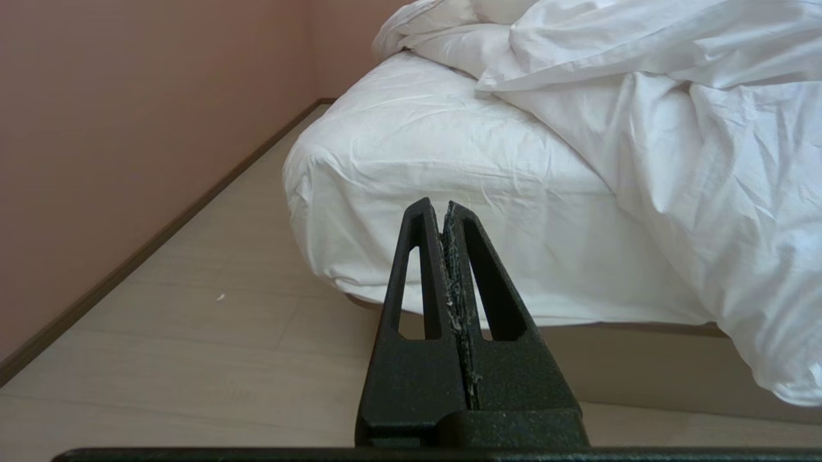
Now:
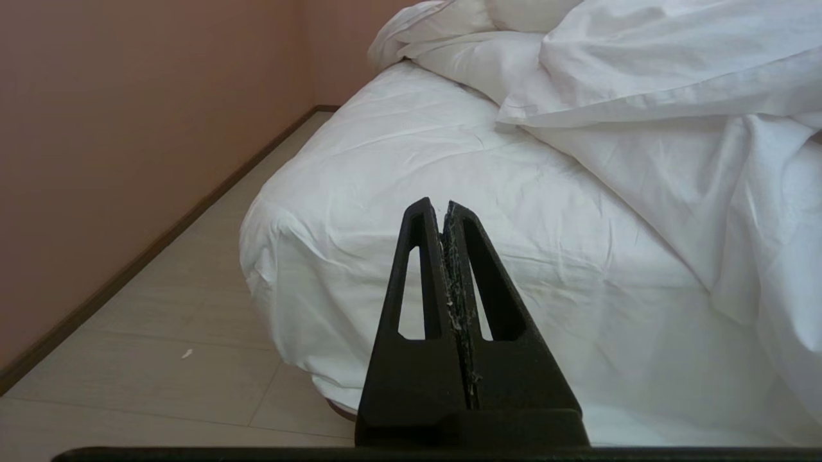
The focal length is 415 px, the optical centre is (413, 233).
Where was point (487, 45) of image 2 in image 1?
[472, 35]
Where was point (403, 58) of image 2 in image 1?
[403, 48]
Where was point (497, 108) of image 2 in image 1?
[477, 81]
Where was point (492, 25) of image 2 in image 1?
[476, 19]
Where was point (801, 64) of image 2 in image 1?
[661, 37]
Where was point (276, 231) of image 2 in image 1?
[314, 161]
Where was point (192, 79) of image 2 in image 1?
[214, 69]
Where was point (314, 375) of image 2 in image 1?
[338, 278]
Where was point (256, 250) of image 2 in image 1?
[298, 177]
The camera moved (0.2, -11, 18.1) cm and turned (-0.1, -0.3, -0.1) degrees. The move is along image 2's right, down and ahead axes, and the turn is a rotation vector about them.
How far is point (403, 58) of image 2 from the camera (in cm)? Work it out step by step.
Same point in image 1: (403, 48)
Lens distortion: small
Corrected for the turn = (403, 48) rotated by (0.1, 0.3, 0.1) degrees = (405, 47)
Parallax in y = 47 − 58 = -11 px
Pixels from centre = 47 − 233 = -186 px
Depth = (focal length × move down − pixels from centre × move ahead) / parallax = (415 × (-11) − (-186) × 18.1) / (-11) = (-4565 − (-3366.6)) / (-11) = -1198.4 / (-11) = 108.9 cm
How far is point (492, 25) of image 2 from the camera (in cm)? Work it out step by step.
Same point in image 1: (476, 19)
Lens distortion: small
Corrected for the turn = (476, 19) rotated by (0.1, 0.3, 0.1) degrees = (479, 18)
Parallax in x = 479 − 492 = -13 px
Pixels from centre = 479 − 413 = 66 px
Depth = (focal length × move right − pixels from centre × move ahead) / parallax = (415 × 0.2 − 66 × 18.1) / (-13) = (83 − 1194.6) / (-13) = -1111.6 / (-13) = 85.5 cm
